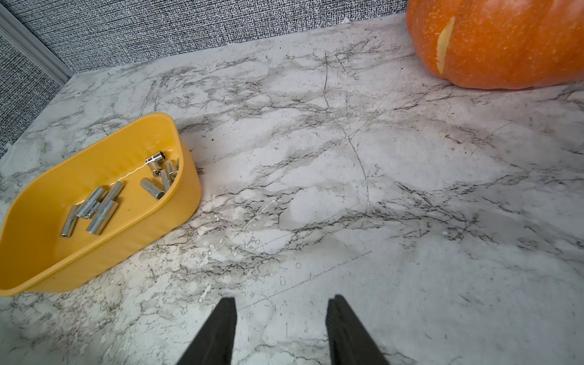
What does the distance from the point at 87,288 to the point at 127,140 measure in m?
0.192

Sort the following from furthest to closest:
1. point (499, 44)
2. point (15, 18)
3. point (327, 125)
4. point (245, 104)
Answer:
point (15, 18), point (245, 104), point (327, 125), point (499, 44)

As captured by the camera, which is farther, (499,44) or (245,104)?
(245,104)

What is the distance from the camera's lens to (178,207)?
0.861ft

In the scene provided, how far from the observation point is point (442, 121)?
0.969 ft

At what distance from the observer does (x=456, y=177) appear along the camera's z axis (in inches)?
10.15

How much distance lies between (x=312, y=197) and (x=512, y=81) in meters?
0.241

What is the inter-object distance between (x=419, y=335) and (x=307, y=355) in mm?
96

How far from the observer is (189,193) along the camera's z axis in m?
0.274

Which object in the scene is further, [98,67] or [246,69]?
[98,67]

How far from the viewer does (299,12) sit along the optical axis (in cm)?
46.8

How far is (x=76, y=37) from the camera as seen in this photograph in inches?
22.36

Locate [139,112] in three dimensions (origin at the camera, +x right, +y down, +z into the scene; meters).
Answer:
(-0.315, -0.134, 0.455)

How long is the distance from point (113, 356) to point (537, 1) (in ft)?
1.650

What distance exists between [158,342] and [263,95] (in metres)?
0.351

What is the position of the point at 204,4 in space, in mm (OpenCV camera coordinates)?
(-190, -358, 480)

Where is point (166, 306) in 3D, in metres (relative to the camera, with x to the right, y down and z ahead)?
(-0.141, 0.129, 0.250)

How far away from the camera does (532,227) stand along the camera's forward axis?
0.724 ft

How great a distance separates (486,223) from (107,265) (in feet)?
1.363

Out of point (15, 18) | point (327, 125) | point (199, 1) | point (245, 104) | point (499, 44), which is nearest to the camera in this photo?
point (499, 44)

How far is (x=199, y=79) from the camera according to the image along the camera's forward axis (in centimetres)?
46.7

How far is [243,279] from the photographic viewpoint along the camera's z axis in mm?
249
